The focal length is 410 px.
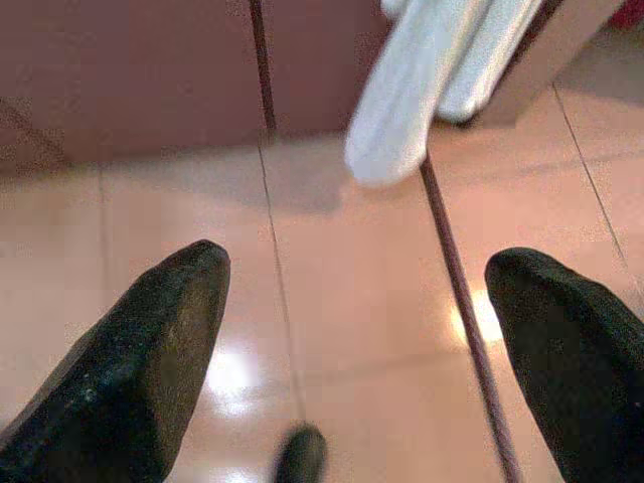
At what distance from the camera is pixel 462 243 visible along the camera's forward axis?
0.685 m

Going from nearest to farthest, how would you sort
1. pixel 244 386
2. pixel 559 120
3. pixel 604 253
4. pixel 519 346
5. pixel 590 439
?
pixel 590 439 → pixel 519 346 → pixel 244 386 → pixel 604 253 → pixel 559 120

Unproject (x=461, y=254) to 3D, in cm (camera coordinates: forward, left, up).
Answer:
(67.8, -23.4, -2.8)

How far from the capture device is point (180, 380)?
0.232 ft

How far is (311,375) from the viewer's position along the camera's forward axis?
626 millimetres

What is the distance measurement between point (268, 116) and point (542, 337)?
0.649m

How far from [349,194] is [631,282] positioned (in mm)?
506

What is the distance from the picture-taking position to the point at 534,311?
0.081 m

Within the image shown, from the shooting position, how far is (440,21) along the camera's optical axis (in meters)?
0.325

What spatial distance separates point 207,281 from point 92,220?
2.390 ft

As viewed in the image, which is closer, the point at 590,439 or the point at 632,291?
the point at 590,439

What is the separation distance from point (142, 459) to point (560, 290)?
77mm

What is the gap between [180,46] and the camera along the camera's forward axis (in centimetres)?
46.5

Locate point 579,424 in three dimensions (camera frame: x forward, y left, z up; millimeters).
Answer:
(68, -44, -32)

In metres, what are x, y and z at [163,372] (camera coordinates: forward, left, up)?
(0.064, 0.025, -0.022)

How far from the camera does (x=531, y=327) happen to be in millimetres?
82

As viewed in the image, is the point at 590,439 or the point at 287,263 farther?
the point at 287,263

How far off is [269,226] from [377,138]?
0.291 meters

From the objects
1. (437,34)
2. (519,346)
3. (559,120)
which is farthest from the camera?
(559,120)

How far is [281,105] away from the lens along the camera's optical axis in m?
0.636

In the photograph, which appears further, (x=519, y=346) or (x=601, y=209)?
(x=601, y=209)

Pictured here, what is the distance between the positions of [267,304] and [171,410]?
23.68 inches

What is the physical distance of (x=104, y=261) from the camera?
0.676 metres
